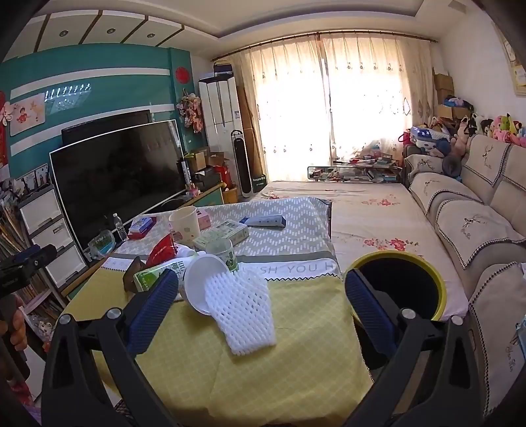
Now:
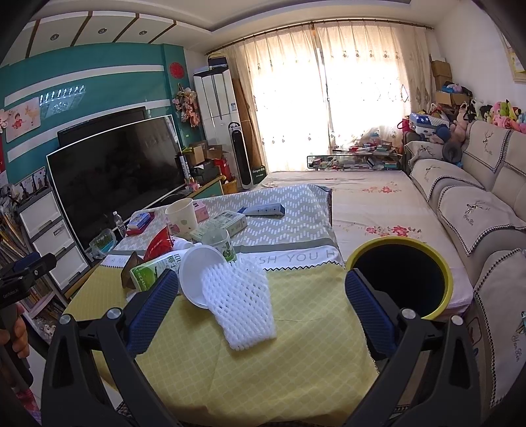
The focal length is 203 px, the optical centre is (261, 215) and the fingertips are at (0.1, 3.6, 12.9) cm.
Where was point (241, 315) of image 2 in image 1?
[243, 322]
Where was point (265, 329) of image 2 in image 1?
[266, 336]
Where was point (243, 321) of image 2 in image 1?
[245, 328]
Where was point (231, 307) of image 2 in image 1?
[233, 314]
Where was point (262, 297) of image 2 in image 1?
[263, 305]
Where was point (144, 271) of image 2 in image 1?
[148, 276]
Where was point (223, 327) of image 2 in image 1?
[225, 334]
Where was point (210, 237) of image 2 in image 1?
[214, 246]
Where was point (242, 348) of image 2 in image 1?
[243, 353]
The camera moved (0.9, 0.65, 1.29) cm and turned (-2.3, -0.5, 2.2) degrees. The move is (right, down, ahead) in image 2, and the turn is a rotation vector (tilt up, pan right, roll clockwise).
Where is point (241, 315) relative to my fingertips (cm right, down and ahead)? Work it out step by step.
In image 1: (243, 322)
Lens distortion: too large to triangulate
Depth by eye ≈ 23.5 cm
Right of the camera ≈ -2.5 cm
Down from the camera ≈ 12.8 cm
From the fingertips = (right, down, depth) - fingertips = (-2.5, 12.8, 23.5) - (0.1, 3.6, 12.9) = (-2.6, 9.2, 10.6) cm
If I closed now, would that point be between the fingertips? no
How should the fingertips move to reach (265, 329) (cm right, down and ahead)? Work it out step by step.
In image 1: (266, 336)
Lens distortion: too large to triangulate
Depth by eye ≈ 21.6 cm
Right of the camera ≈ 0.6 cm
Down from the camera ≈ 13.8 cm
From the fingertips = (right, down, depth) - fingertips = (0.6, 13.8, 21.6) - (0.1, 3.6, 12.9) = (0.5, 10.2, 8.7) cm
If I closed now, would that point be between the fingertips? no
